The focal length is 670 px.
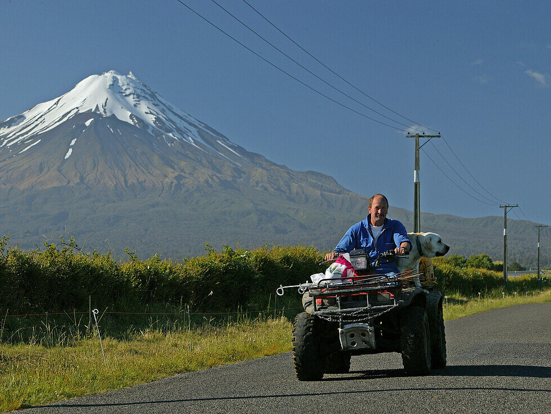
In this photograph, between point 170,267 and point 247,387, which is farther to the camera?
point 170,267

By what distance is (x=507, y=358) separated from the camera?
34.8 ft

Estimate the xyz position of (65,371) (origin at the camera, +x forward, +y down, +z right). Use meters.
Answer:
(9.57, 2.33, -2.98)

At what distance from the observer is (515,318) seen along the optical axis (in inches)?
810

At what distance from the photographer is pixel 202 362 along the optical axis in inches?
439

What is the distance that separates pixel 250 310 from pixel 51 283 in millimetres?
7388

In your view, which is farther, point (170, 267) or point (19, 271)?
point (170, 267)

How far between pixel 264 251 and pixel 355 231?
16.6 m

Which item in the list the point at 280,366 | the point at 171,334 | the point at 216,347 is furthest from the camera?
the point at 171,334

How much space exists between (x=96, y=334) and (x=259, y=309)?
808cm

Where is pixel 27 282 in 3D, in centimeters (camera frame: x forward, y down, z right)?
(1595, 179, -586)

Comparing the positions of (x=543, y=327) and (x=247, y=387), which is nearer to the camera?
(x=247, y=387)

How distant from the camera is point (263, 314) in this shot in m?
21.4

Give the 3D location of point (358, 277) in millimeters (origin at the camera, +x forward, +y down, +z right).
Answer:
(8232, 858, 1016)

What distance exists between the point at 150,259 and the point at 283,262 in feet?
21.5

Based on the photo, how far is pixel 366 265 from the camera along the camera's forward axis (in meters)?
8.36

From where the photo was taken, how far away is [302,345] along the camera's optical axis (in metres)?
8.31

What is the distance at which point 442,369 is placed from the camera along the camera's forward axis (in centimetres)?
920

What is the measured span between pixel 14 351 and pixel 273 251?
1447cm

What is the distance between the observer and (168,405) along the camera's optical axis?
7.23 m

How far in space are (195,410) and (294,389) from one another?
141 cm

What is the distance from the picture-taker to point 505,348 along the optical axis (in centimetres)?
1221

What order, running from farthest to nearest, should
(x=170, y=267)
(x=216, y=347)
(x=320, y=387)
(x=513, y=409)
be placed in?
1. (x=170, y=267)
2. (x=216, y=347)
3. (x=320, y=387)
4. (x=513, y=409)
